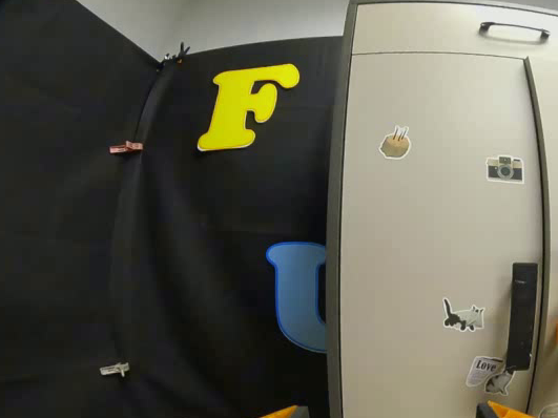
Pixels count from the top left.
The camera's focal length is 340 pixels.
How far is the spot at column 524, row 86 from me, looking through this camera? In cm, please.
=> The depth is 34.6cm.
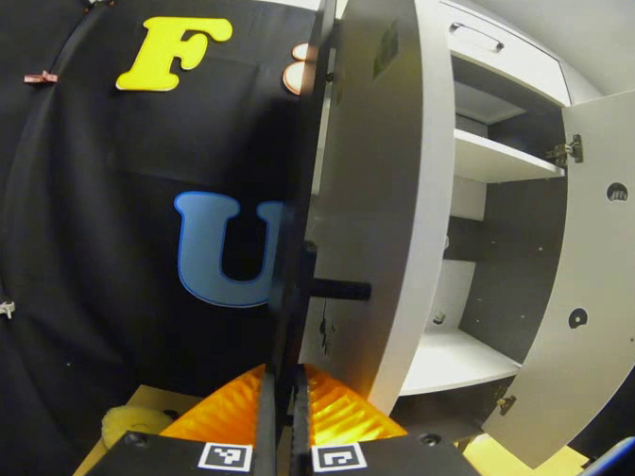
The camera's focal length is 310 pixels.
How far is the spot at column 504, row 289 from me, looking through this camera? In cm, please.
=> The depth is 60.7cm.
